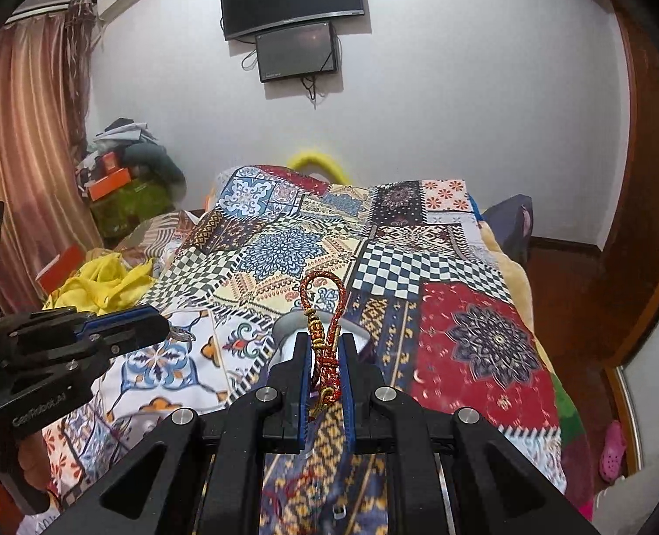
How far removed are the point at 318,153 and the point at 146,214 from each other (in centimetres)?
113.1

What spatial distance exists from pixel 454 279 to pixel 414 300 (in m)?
0.08

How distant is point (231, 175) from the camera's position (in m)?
0.68

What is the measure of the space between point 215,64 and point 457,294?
1.65m

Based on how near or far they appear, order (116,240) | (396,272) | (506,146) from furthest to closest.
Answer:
(116,240)
(506,146)
(396,272)

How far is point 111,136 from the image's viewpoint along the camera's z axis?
112.2 centimetres

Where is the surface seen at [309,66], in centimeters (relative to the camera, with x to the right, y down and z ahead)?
(-8.6, -97.5, 103.9)

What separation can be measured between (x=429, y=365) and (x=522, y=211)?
127.1 cm

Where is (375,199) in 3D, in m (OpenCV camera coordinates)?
(0.134, -0.195, 0.759)

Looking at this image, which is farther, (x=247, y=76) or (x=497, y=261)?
(x=247, y=76)

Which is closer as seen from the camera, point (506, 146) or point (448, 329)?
point (448, 329)

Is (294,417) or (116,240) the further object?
(116,240)

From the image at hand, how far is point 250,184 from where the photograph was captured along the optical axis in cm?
67.1

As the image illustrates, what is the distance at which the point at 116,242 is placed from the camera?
4.539 ft

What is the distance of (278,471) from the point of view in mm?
162

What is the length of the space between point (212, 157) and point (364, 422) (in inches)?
68.39

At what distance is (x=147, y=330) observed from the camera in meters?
0.13

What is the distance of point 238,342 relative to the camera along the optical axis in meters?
0.29

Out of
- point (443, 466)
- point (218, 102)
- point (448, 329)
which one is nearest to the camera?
point (443, 466)

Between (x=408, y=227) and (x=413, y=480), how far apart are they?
0.63 meters

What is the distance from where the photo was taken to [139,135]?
1263mm

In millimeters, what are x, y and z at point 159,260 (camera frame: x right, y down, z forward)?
(-504, -25, 692)

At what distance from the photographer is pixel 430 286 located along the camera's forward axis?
33.7 centimetres
